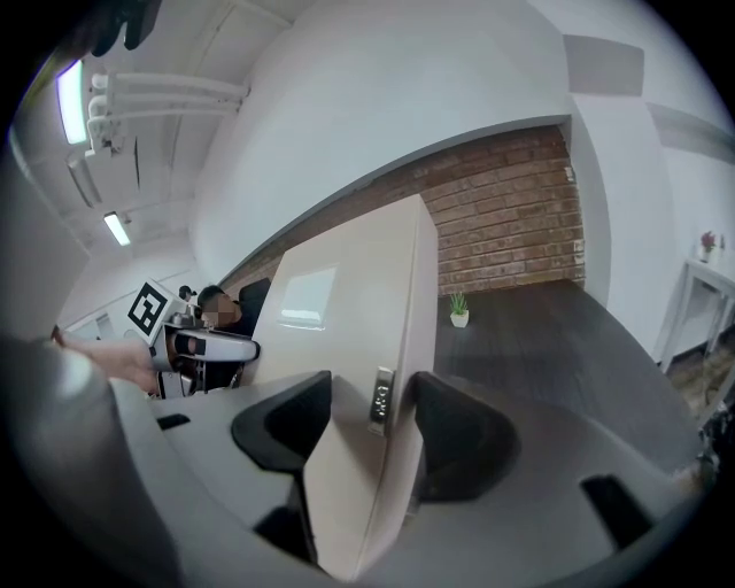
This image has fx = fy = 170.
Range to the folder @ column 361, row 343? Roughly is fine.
Maybe 11 centimeters.

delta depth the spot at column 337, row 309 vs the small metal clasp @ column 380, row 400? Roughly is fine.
by 4 centimeters

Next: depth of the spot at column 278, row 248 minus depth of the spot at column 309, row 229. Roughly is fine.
The gap is 26 centimeters.

